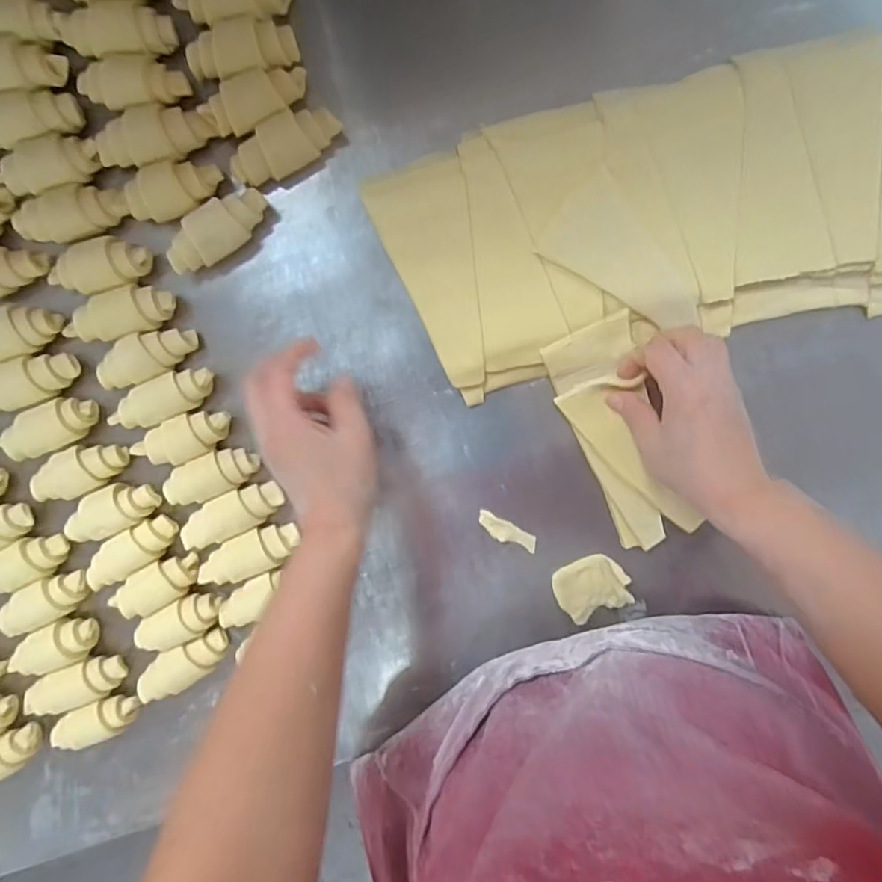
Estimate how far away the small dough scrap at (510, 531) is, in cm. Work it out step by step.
Edges: (478, 518), (536, 548)
Physical size ≈ 5.3 cm
Size in pixels = √((536 − 478)² + (548 − 518)²) = 65 px
Focal length ≈ 590 px
Depth = focal length × physical size / size in pixels = 590 × 5.3 / 65 = 48.1 cm
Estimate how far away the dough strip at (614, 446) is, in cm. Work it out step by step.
Edges: (593, 323), (657, 545)
Physical size ≈ 17.9 cm
Size in pixels = √((657 − 593)² + (545 − 323)²) = 231 px
Depth = focal length × physical size / size in pixels = 590 × 17.9 / 231 = 45.7 cm
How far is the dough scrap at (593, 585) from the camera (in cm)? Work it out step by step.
Edges: (558, 606), (630, 577)
Physical size ≈ 6.3 cm
Size in pixels = √((630 − 558)² + (606 − 577)²) = 78 px
Depth = focal length × physical size / size in pixels = 590 × 6.3 / 78 = 47.7 cm
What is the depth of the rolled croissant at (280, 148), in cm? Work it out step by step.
Edges: (233, 178), (331, 113)
Physical size ≈ 8.5 cm
Size in pixels = √((331 − 233)² + (178 − 113)²) = 118 px
Depth = focal length × physical size / size in pixels = 590 × 8.5 / 118 = 42.5 cm
